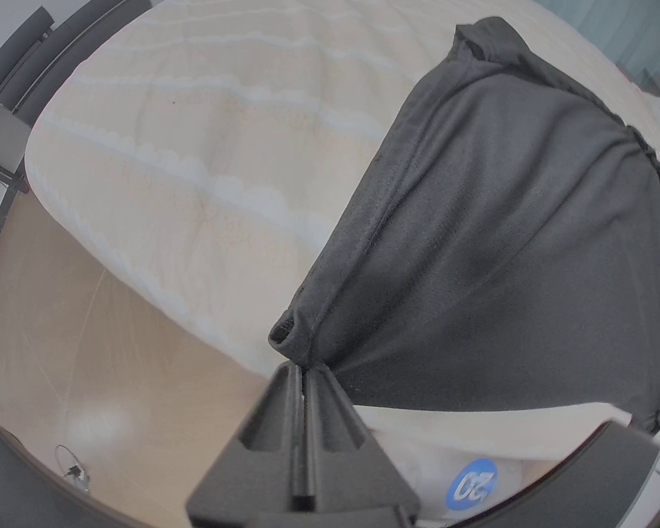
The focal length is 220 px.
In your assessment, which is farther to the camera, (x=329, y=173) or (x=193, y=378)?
(x=193, y=378)

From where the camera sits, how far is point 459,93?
11.9 centimetres

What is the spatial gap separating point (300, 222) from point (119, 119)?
20.6 cm

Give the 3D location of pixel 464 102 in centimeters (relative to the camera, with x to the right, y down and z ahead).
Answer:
(9.6, -10.8, 11.9)

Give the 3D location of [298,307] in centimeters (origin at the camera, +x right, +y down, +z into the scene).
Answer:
(-1.4, 2.0, 10.0)

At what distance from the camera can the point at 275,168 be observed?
4.56 inches

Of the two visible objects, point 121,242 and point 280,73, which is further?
point 280,73

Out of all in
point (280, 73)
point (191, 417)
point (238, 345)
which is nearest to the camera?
point (238, 345)

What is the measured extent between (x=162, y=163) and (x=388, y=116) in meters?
0.15

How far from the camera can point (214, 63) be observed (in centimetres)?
13.5

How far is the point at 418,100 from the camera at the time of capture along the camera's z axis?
0.383ft

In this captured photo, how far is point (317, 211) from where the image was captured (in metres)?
0.11

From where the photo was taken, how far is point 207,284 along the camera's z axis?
10.7cm

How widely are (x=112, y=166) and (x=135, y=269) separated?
9.3 cm

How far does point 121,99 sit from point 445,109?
0.29m

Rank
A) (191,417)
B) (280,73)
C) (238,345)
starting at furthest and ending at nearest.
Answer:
1. (191,417)
2. (280,73)
3. (238,345)

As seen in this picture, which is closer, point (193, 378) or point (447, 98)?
point (447, 98)

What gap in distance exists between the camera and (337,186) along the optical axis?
116mm

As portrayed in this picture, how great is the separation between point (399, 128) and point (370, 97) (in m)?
0.04

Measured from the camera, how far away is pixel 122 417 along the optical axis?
0.45 m

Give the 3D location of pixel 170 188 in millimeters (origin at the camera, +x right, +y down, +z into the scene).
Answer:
(-99, -47, 112)

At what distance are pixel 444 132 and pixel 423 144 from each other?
0.02 metres

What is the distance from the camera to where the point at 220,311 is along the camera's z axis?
10.6cm
